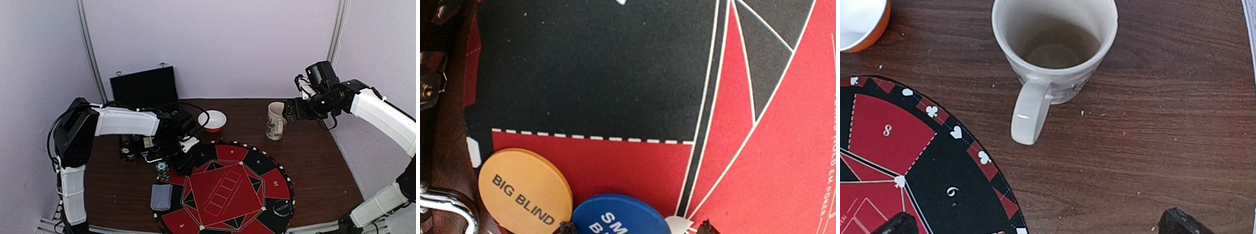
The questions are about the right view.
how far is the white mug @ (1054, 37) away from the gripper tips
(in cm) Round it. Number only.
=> 25
